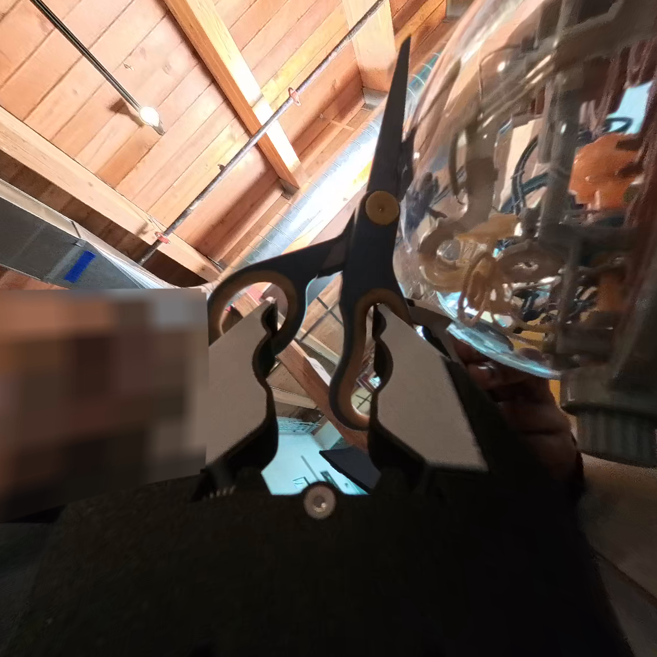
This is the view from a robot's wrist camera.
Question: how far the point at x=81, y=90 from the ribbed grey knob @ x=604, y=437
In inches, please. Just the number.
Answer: 106.4

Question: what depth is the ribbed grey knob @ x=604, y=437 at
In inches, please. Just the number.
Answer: 3.8

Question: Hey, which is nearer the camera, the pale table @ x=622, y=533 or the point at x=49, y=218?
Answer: pale table @ x=622, y=533

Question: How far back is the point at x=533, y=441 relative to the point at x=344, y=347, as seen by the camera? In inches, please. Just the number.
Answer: 1.5

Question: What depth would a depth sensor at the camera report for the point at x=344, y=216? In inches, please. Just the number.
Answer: 112.8

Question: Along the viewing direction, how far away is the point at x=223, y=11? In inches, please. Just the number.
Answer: 73.4

